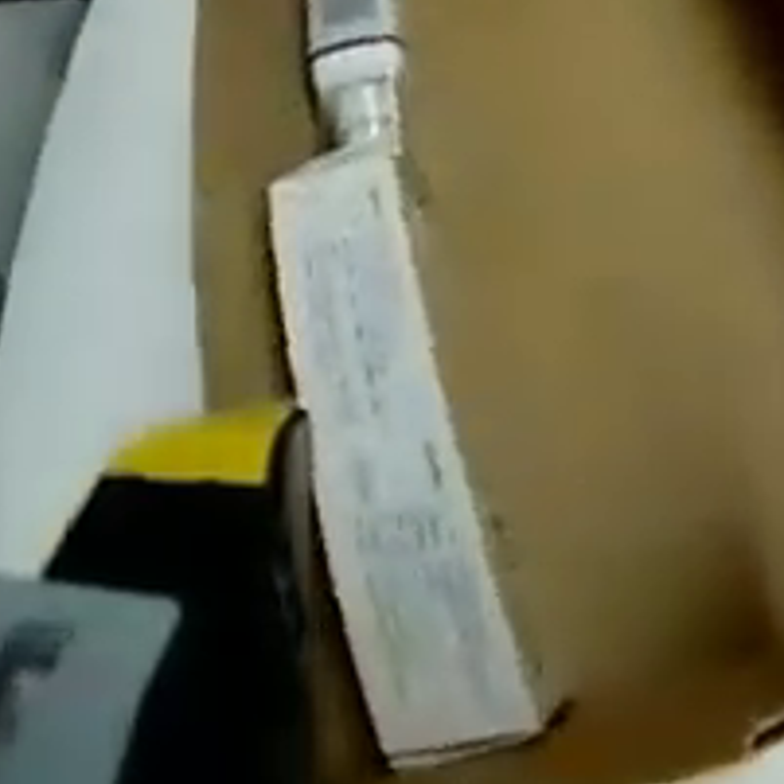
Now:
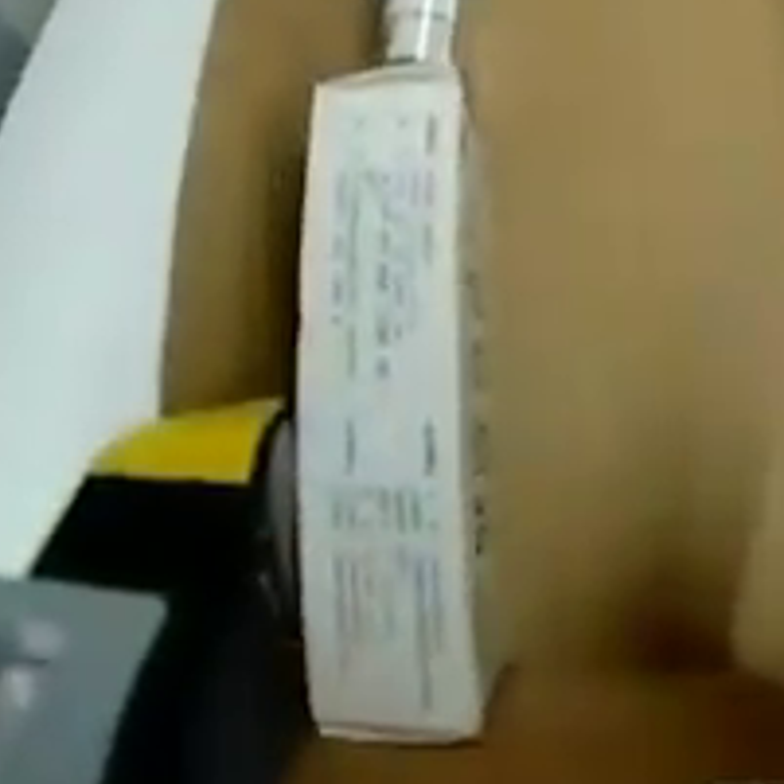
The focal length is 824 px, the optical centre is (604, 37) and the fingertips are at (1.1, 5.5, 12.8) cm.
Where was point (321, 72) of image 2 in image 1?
[275, 173]
